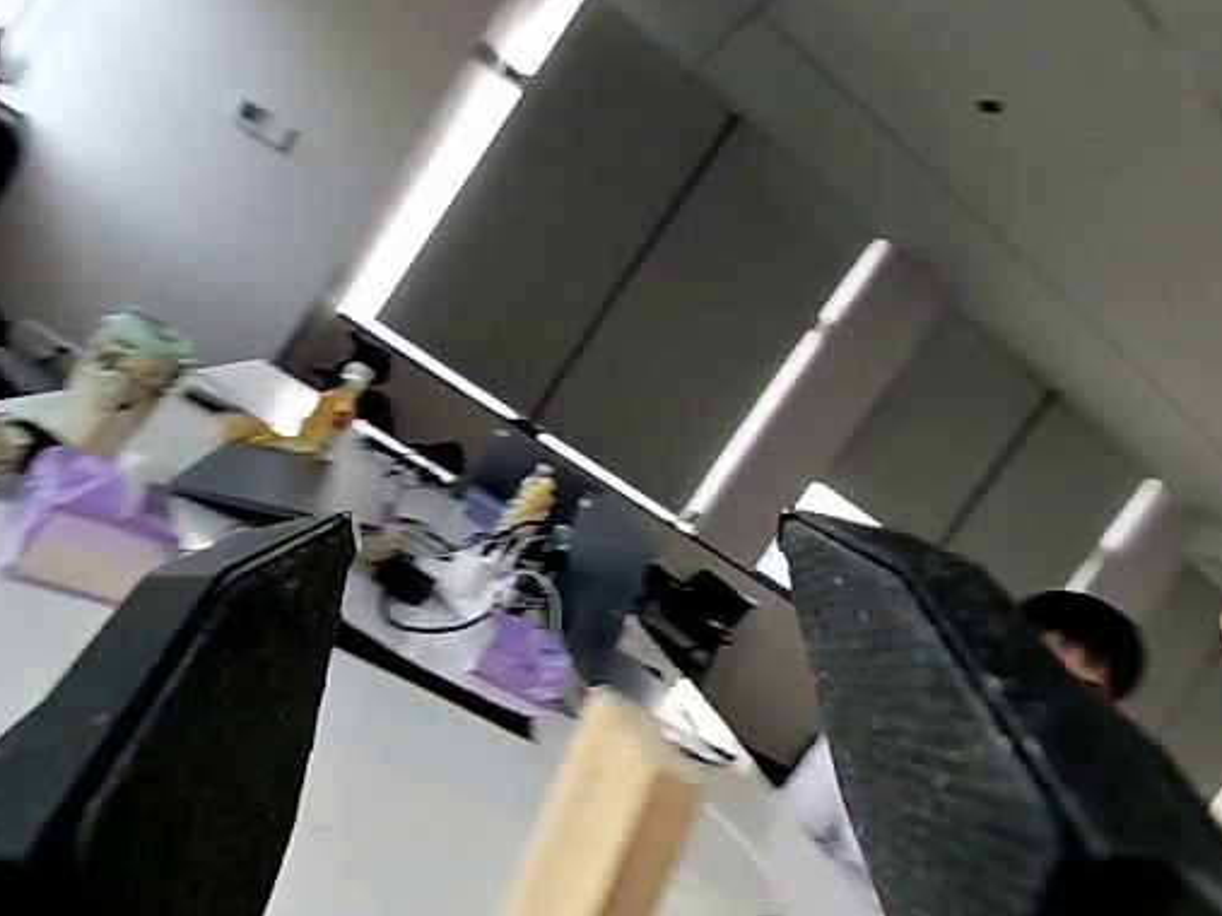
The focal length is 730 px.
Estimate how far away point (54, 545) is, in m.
0.51
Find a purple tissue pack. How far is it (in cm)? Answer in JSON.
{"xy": [95, 531], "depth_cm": 51.5}
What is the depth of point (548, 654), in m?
0.88
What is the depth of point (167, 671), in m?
0.06
